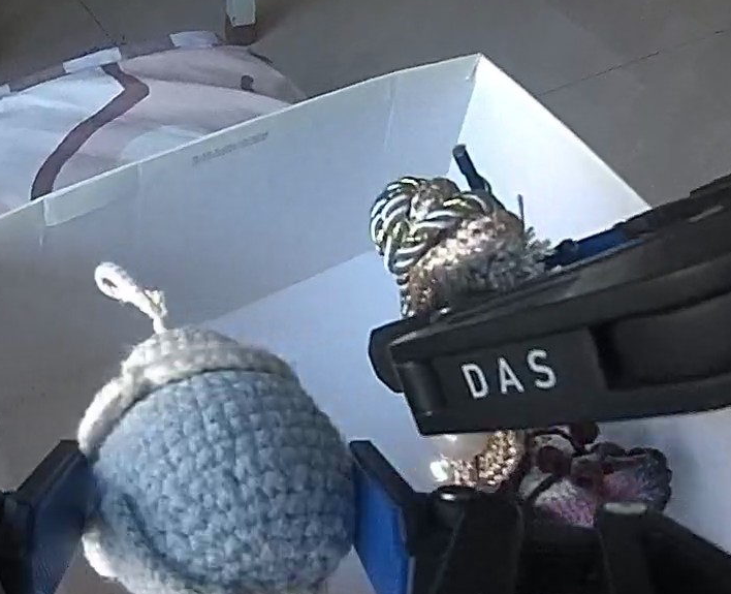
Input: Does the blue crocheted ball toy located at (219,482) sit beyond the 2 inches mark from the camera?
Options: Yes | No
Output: Yes
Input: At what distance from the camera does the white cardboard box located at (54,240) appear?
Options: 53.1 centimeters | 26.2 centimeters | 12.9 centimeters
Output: 26.2 centimeters
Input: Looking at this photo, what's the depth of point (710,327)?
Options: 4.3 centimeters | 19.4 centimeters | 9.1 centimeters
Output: 9.1 centimeters
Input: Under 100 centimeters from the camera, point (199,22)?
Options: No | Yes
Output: Yes
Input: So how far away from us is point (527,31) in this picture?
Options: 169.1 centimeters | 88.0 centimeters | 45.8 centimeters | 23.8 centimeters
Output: 88.0 centimeters
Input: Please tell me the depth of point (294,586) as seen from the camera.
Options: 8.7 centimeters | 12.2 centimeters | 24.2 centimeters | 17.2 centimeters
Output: 12.2 centimeters
